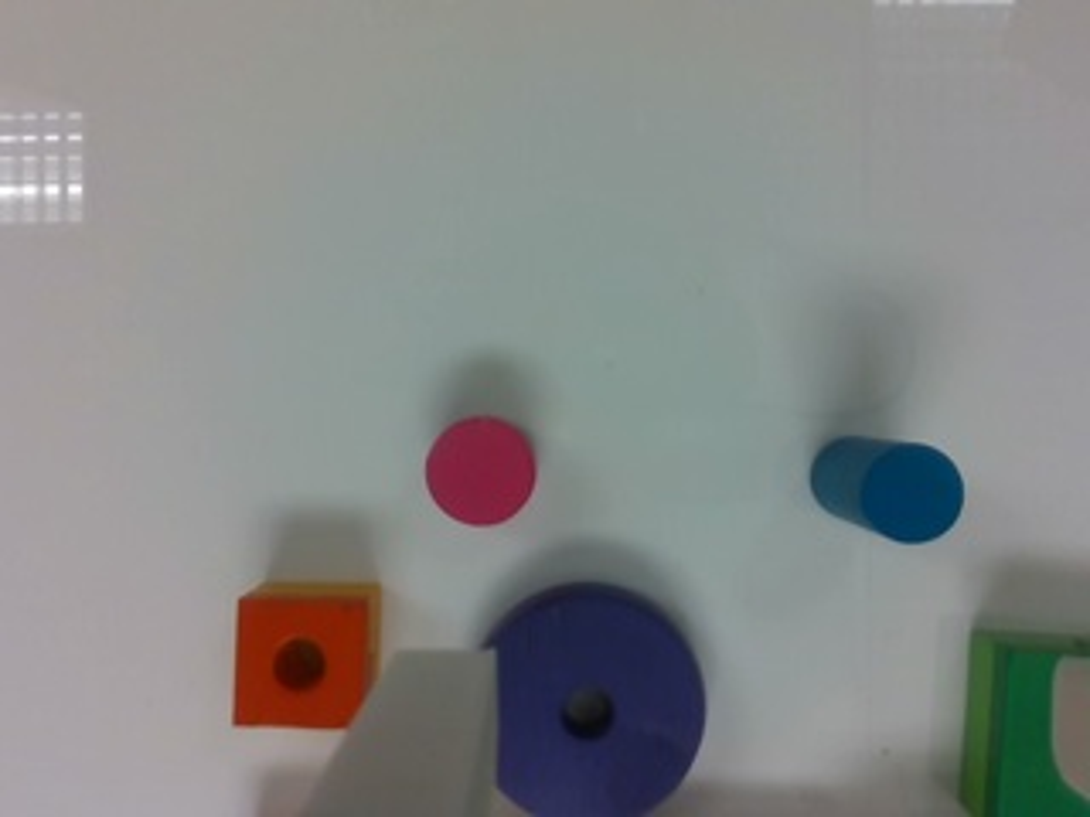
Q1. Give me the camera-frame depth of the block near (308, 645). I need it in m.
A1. About 0.347 m from the camera.

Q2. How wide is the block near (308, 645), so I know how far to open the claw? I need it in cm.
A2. 4.3 cm or so.

